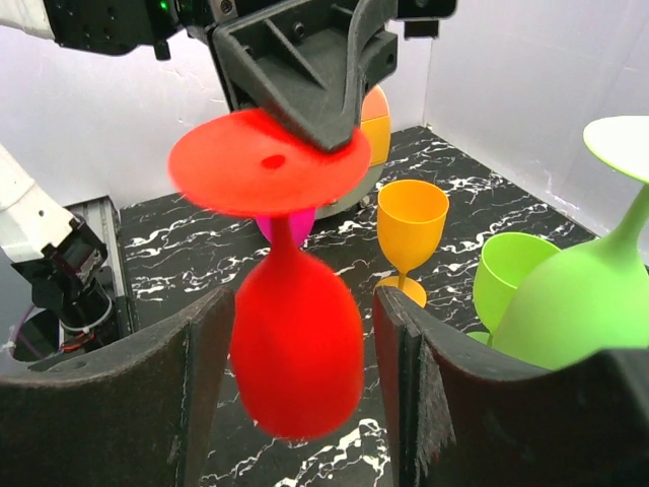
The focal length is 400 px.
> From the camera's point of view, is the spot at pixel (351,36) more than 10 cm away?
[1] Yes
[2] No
1
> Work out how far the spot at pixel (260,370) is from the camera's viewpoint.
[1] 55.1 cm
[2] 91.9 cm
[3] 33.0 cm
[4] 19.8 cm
4
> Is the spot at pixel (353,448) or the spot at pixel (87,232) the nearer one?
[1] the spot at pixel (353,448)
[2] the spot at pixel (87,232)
1
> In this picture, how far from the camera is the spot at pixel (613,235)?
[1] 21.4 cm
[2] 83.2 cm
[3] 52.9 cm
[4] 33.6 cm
1
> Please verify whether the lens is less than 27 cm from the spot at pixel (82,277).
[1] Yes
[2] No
2
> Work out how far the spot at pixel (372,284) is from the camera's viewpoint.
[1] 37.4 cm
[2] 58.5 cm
2
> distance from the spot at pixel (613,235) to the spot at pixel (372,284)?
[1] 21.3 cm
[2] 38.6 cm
2
